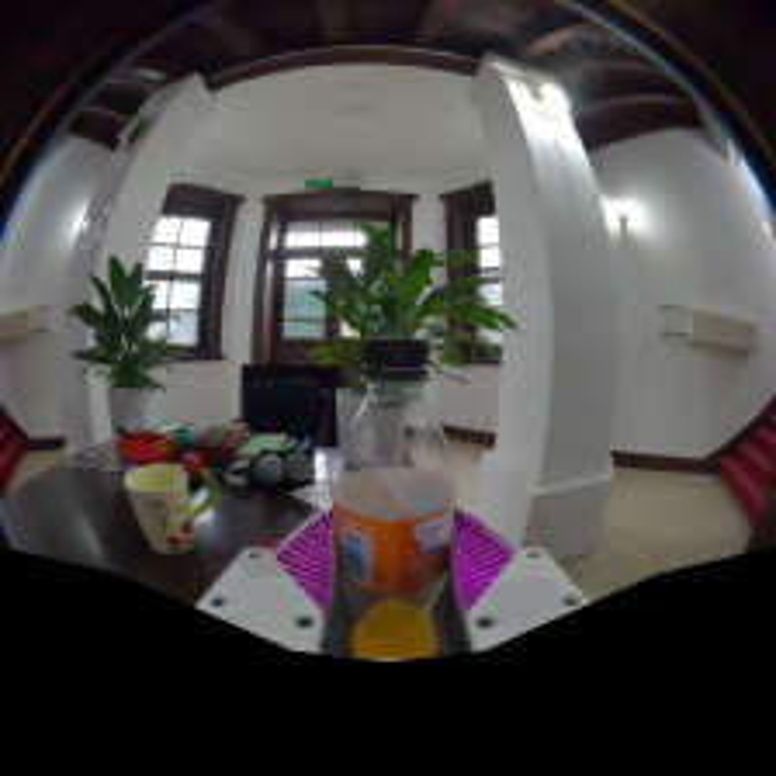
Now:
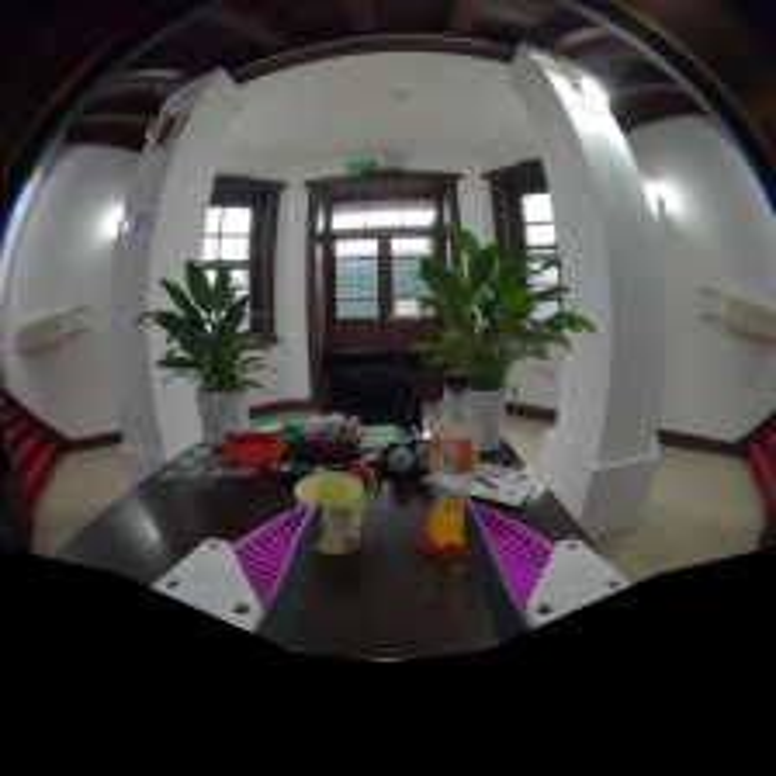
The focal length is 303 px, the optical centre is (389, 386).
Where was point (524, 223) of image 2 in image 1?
[478, 245]
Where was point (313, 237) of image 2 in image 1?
[265, 253]
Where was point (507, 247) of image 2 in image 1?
[458, 269]
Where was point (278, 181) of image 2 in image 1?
[238, 195]
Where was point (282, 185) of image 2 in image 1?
[241, 199]
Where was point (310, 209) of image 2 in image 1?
[264, 225]
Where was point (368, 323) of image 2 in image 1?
[313, 344]
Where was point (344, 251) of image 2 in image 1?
[296, 269]
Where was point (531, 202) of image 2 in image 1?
[487, 224]
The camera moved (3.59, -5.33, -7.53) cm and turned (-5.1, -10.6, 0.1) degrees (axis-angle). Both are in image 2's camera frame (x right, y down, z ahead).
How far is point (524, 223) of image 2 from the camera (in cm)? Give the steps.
Same point in image 1: (478, 245)
Lens distortion: too large to triangulate
Estimated depth ≈ 300.9 cm
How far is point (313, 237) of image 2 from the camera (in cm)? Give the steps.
Same point in image 1: (265, 253)
Lens distortion: too large to triangulate
Estimated depth ≈ 341.7 cm
